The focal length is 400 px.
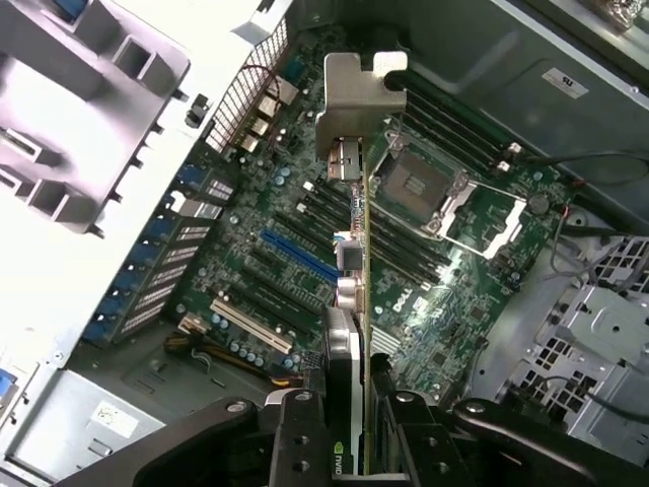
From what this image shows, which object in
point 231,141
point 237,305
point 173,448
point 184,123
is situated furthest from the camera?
point 237,305

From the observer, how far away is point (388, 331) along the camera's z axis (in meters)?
0.396

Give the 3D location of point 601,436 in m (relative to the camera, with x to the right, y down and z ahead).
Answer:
(0.230, 0.155, 0.325)

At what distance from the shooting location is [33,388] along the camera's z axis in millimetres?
240

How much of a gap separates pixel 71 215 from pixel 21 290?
103 mm

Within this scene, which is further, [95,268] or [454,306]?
[454,306]

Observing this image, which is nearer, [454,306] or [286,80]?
[286,80]

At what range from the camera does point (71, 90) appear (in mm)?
362

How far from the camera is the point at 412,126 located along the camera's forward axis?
386mm

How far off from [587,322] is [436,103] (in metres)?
0.235

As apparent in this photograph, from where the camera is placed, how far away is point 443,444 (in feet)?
0.267

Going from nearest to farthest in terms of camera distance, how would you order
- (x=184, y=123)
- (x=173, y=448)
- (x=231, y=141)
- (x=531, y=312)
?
(x=173, y=448) → (x=184, y=123) → (x=231, y=141) → (x=531, y=312)

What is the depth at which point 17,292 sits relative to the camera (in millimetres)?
400

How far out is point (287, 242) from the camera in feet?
1.252

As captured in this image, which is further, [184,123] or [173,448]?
[184,123]

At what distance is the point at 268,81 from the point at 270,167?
0.254 ft

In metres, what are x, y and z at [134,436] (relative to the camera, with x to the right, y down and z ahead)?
(-0.117, 0.117, 0.245)

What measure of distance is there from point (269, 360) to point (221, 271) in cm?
9.9

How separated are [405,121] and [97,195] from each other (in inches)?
12.29

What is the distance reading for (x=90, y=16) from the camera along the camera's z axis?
35.3cm

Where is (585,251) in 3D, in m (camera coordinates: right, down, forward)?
(0.279, 0.003, 0.420)

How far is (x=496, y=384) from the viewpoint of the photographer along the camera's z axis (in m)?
0.419

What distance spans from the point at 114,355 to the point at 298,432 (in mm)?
246
